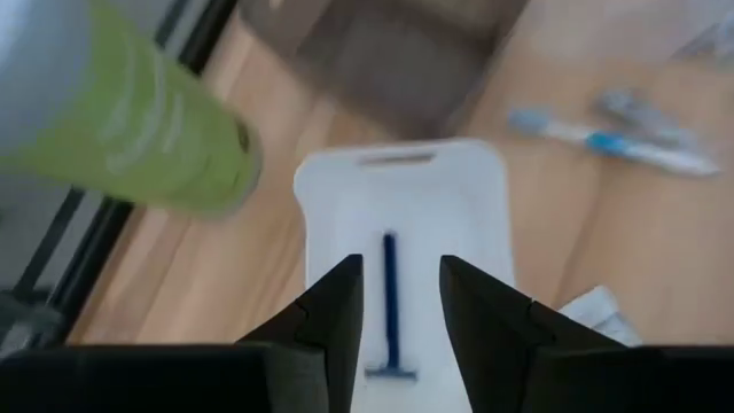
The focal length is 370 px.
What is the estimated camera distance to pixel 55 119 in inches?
6.78

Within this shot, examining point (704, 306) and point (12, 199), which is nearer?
point (704, 306)

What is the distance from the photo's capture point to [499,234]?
29.2cm

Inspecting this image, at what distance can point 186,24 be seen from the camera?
378 millimetres

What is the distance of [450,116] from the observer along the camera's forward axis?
319 millimetres

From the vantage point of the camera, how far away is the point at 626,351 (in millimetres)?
38

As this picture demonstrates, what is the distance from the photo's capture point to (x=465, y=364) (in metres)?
0.086

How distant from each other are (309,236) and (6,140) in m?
0.191

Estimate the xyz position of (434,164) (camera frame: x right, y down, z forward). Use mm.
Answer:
(53, -38, 309)

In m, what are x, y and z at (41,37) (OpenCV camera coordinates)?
(-0.139, -0.073, 0.156)

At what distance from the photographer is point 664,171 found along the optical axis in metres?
0.283

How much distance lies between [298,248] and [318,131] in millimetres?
108

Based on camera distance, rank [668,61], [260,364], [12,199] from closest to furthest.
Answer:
[260,364] < [668,61] < [12,199]

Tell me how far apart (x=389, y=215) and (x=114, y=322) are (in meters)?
0.264

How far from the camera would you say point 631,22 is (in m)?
0.311

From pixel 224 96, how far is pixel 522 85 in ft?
0.913

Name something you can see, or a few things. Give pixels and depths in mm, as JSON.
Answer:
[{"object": "dark blue razor", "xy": [390, 309], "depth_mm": 291}]
